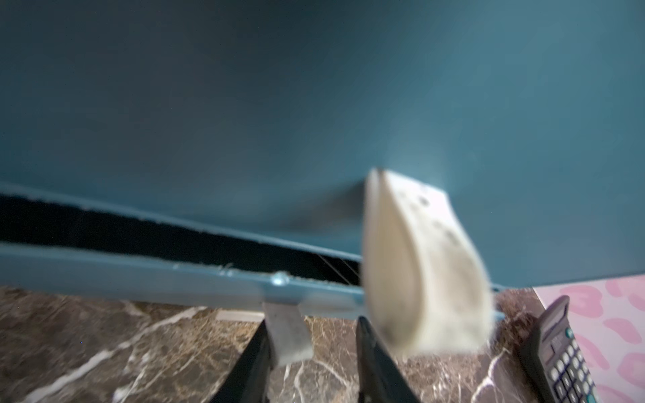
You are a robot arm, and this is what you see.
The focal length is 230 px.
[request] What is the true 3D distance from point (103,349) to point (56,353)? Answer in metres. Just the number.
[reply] 0.023
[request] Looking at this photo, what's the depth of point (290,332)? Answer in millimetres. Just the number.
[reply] 85
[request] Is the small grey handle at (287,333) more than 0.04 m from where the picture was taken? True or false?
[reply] true
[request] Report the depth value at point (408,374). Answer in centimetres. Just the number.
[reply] 22.6
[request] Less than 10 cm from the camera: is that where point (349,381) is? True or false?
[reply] false
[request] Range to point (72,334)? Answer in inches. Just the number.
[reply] 5.7
